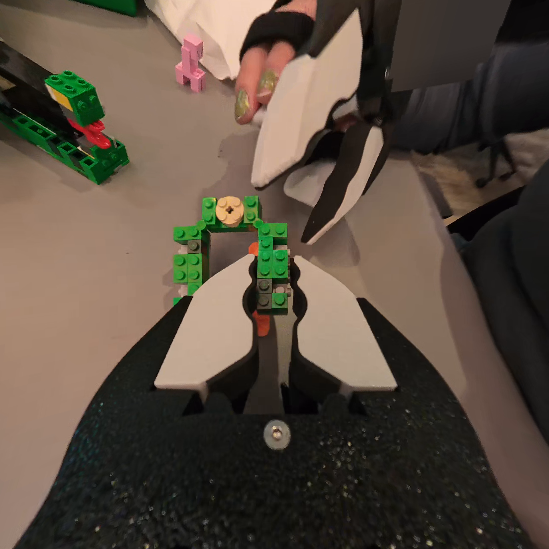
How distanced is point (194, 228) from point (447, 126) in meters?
0.338

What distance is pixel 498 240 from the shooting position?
252mm

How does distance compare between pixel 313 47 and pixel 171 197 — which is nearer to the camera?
pixel 313 47

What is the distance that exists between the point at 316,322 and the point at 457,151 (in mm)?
2561

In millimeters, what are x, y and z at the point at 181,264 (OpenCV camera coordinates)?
(-51, -5, 126)

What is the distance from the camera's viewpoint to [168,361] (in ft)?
0.225

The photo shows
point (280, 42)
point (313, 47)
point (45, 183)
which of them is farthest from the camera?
point (45, 183)

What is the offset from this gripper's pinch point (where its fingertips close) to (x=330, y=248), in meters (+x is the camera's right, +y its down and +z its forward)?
(0.052, -0.015, 0.070)

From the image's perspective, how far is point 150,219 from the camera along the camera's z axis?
0.566 ft

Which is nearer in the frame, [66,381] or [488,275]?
[66,381]

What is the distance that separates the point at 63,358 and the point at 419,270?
292 millimetres

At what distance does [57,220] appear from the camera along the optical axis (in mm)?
153

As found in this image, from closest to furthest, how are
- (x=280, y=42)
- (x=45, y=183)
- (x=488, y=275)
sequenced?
(x=280, y=42)
(x=45, y=183)
(x=488, y=275)

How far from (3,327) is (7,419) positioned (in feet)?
0.153

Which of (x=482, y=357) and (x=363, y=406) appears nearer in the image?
(x=363, y=406)

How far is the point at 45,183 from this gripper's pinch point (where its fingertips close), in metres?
0.169

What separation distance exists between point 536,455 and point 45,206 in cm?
42.4

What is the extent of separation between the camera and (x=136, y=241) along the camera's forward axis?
0.163 metres

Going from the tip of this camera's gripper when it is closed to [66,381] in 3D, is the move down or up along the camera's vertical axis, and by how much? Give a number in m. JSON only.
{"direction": "down", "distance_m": 0.066}

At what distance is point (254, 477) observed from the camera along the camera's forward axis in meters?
0.044

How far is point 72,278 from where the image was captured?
0.143m

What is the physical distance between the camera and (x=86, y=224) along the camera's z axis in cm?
15.8

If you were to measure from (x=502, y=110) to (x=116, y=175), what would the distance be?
0.399 meters

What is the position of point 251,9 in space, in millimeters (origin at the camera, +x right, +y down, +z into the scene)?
(-25, -283, 246)

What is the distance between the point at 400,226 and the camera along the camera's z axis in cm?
25.5

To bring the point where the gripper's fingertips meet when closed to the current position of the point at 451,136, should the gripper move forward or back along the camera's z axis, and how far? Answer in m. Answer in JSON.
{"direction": "forward", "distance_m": 0.152}

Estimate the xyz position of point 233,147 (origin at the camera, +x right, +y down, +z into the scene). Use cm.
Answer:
(-4.0, -12.5, 22.6)
